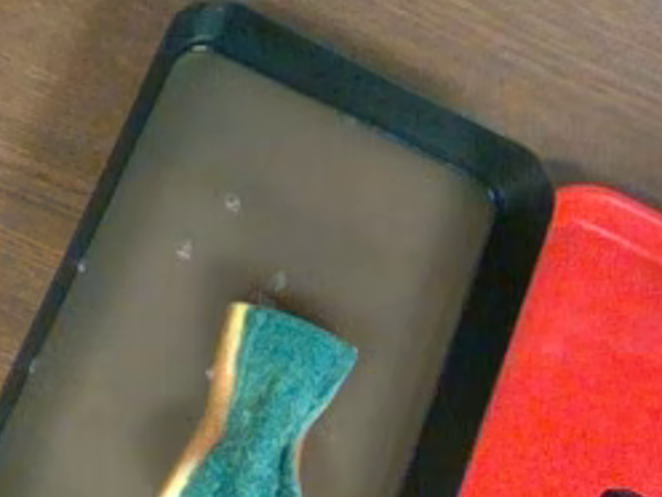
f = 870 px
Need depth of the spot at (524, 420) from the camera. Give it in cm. 42.7 cm
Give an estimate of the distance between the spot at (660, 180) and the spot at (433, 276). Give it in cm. 14.4 cm
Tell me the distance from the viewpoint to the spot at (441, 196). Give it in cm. 43.2 cm
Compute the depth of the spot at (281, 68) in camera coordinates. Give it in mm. 403 mm
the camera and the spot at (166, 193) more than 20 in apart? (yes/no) no
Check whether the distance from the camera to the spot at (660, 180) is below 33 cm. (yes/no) no
